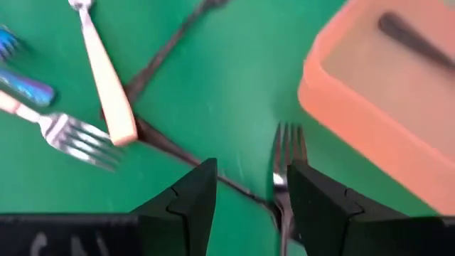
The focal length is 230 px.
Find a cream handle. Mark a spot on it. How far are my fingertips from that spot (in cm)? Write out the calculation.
Where the fingertips would meet: pixel (250, 168), depth ≈ 10.9 cm
Cream handle: pixel (119, 116), depth ≈ 18.4 cm
Forward = object depth - fingertip depth = 18.4 - 10.9 = 7.5 cm
Right of the fingertips ≈ -9.8 cm
Down from the fingertips ≈ -2.8 cm
Straight-line distance = √(forward² + right² + down²) = √(7.5² + (-9.8)² + (-2.8)²) = 12.7 cm
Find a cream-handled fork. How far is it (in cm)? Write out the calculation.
Position in the image: (73, 136)
Opposite edges: (51, 145), (64, 114)
Size in the image = √((64 - 51)² + (145 - 114)²) = 34 px
Actual size ≈ 2.8 cm
Depth = focal length · actual size / size in the image = 230 · 2.8 / 34 = 18.9 cm
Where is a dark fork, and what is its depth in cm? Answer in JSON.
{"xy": [289, 142], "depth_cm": 19.4}
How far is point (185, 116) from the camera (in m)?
0.200
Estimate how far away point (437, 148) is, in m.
0.195
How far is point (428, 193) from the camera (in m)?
0.186
